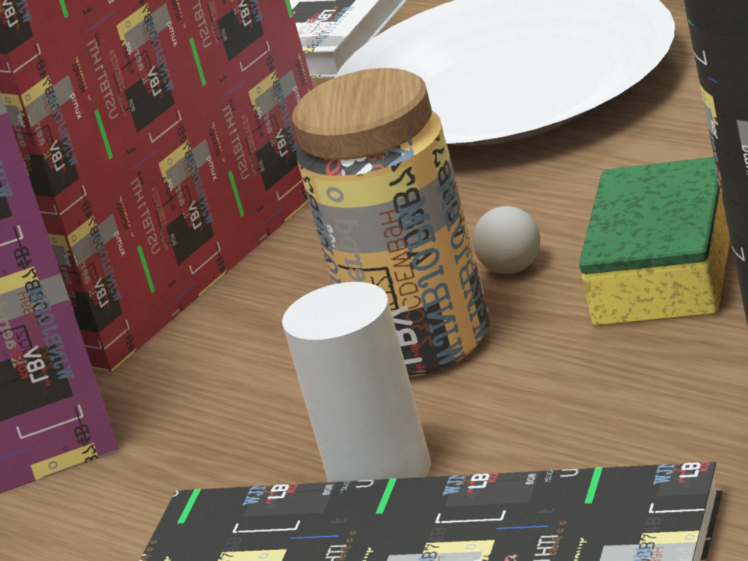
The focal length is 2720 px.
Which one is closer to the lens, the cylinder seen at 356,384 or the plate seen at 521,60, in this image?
The closer one is the cylinder.
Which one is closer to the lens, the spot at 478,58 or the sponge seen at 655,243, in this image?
The closer one is the sponge seen at 655,243.
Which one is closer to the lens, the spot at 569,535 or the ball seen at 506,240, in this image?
The closer one is the spot at 569,535.
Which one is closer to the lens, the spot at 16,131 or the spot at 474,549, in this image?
The closer one is the spot at 474,549.
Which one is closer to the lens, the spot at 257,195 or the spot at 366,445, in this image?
The closer one is the spot at 366,445.
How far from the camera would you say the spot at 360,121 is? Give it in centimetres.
113.8 cm.
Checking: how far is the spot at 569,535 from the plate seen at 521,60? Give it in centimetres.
Best guess: 46.1 cm.
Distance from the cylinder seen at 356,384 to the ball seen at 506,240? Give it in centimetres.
~17.3 cm
